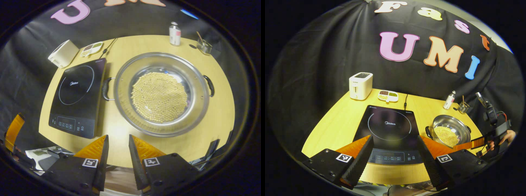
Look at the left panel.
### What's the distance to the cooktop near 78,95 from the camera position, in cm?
Roughly 28.3 centimeters.

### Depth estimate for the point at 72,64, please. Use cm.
Close to 47.1 centimeters.

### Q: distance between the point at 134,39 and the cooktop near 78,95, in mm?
About 518 millimeters.

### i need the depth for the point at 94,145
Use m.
Its depth is about 0.093 meters.

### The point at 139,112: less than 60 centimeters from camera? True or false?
True

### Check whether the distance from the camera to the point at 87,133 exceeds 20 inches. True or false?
False

